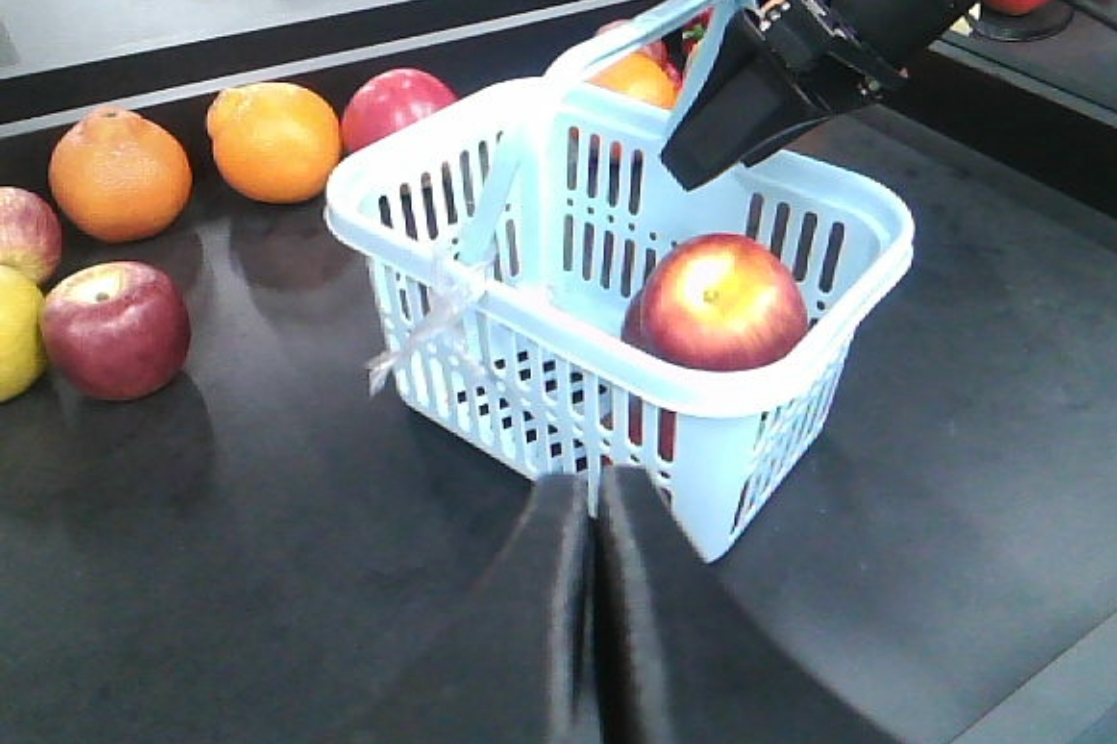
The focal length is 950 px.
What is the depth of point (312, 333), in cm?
63.5
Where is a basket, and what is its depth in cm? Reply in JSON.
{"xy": [481, 220], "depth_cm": 41.5}
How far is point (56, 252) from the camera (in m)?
0.66
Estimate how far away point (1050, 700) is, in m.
0.36
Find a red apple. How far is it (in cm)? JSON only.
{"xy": [723, 308], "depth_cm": 46.9}
